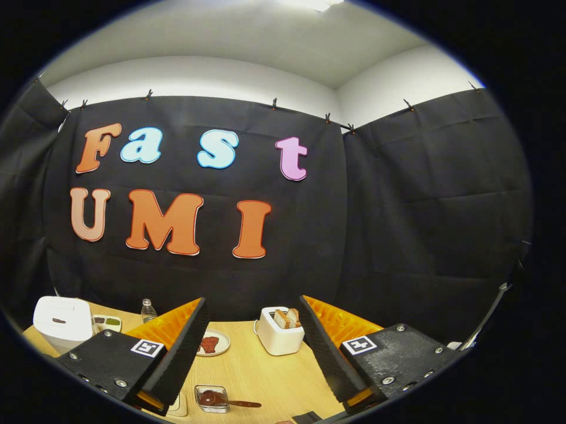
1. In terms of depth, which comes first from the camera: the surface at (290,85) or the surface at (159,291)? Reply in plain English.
The surface at (159,291) is nearer the lens.
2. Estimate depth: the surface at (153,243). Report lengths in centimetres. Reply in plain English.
The surface at (153,243) sits about 69.3 centimeters away.
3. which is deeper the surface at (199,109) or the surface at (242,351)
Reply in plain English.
The surface at (199,109).
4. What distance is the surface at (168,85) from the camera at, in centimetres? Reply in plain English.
The surface at (168,85) sits about 78.4 centimeters away.
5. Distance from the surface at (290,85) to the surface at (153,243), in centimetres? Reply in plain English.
The distance is about 159.3 centimeters.
